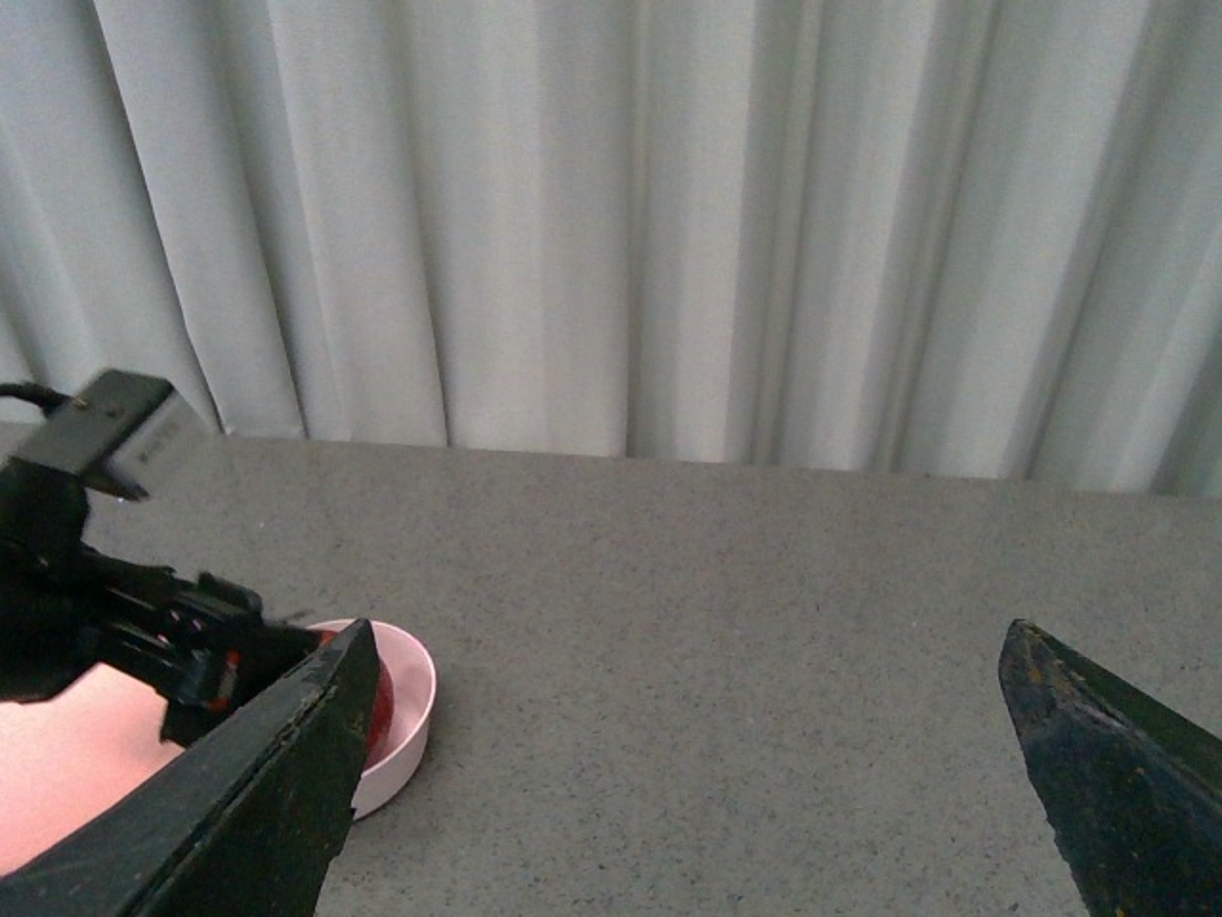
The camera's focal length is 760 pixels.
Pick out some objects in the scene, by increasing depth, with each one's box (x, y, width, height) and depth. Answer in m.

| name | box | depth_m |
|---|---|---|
| pink bowl | [309, 619, 128, 201] | 0.431 |
| white curtain | [0, 0, 1222, 495] | 0.622 |

